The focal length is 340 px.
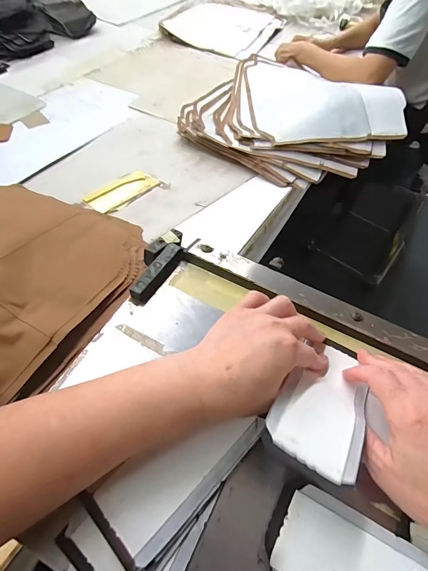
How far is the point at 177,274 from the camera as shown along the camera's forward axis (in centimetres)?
39.3

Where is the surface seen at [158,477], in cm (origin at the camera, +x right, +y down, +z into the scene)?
(-4.2, 14.8, 26.3)

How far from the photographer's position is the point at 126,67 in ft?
3.349

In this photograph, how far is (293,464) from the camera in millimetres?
276

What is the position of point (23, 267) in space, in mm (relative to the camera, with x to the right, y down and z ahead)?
(-258, -25, 463)

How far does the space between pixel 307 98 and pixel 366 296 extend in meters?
1.098

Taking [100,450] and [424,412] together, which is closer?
[100,450]

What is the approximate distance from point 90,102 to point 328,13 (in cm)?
109.4

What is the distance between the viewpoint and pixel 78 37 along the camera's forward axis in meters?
1.112

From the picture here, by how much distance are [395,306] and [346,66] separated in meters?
1.212

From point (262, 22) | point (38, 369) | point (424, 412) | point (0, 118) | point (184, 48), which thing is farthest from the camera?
point (262, 22)

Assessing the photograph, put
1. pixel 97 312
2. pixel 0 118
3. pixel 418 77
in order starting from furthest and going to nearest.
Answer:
pixel 418 77
pixel 0 118
pixel 97 312

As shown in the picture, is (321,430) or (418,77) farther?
(418,77)

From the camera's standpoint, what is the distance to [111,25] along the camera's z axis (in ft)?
3.907

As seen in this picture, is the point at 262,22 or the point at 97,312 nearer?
the point at 97,312

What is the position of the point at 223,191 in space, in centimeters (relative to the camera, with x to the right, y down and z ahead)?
(1.8, -18.9, 68.8)

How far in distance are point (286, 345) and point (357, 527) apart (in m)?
0.140

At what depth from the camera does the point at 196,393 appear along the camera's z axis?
0.793 ft

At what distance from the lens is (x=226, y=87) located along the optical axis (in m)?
0.868

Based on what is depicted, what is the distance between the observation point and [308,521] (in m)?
0.253

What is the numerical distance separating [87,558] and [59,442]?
89mm

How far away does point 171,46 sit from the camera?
1138mm

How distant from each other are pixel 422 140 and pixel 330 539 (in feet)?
4.063
